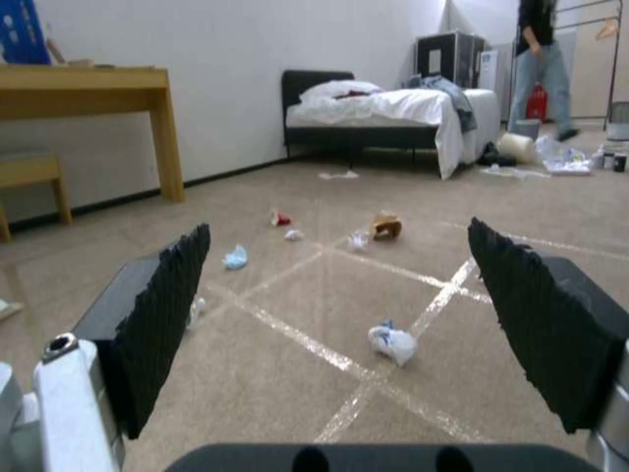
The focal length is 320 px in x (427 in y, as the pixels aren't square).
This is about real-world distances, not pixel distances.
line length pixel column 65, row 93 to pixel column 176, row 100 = 2.9 feet
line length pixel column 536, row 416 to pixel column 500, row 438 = 0.4 feet
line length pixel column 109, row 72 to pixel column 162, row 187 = 2.7 feet
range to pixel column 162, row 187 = 9.2 feet
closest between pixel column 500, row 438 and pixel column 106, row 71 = pixel column 500, row 438
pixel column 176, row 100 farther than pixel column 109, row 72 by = 2.5 feet
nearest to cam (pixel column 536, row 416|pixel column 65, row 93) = pixel column 536, row 416
